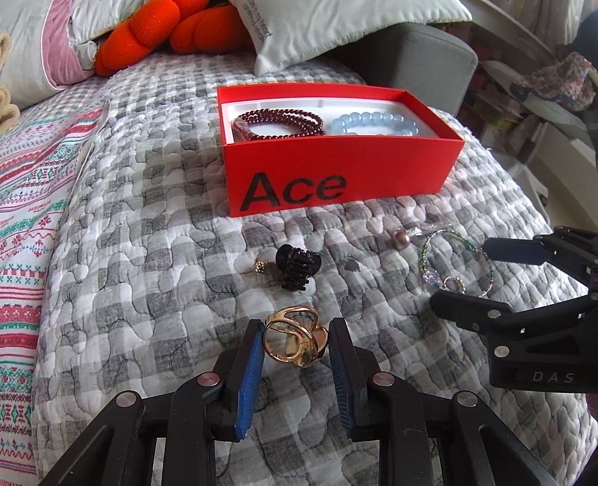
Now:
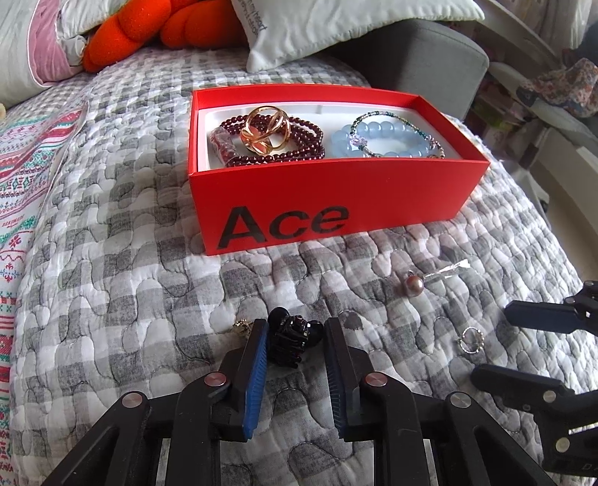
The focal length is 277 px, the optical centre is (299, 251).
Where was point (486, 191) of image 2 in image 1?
[471, 173]
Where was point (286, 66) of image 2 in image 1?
[290, 69]
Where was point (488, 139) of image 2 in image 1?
[487, 136]
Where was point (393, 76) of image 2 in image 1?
[388, 76]
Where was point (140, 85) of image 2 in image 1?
[157, 87]
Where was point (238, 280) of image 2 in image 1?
[257, 234]
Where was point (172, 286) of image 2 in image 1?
[202, 240]
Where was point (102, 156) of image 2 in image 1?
[132, 145]
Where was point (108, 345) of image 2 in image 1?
[145, 287]
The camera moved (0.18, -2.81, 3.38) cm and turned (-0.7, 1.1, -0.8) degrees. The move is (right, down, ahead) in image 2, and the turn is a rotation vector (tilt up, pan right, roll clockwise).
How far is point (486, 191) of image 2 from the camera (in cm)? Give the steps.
Same point in image 1: (471, 173)
Lens distortion: too large to triangulate
Depth by eye ≈ 22.5 cm
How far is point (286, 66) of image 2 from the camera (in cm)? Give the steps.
Same point in image 1: (290, 69)
Lens distortion: too large to triangulate
Depth by eye ≈ 37.3 cm
